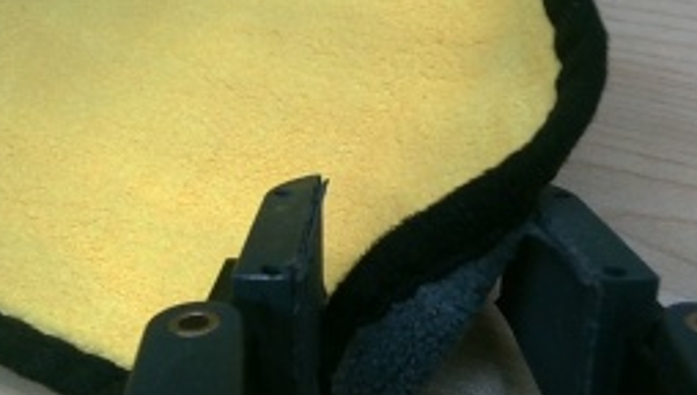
Depth estimate for pixel column 566, row 261, please. Answer in centimeters. A rough figure will do. Don't use digits.

Eight centimetres

Give me the depth of pixel column 4, row 64. Answer in centimeters. A rough figure will do. Don't use digits.

Eighteen centimetres

From the camera, how far is pixel column 607, row 146? Answer in centimeters. A rough figure will do. Don't use digits.

Thirteen centimetres

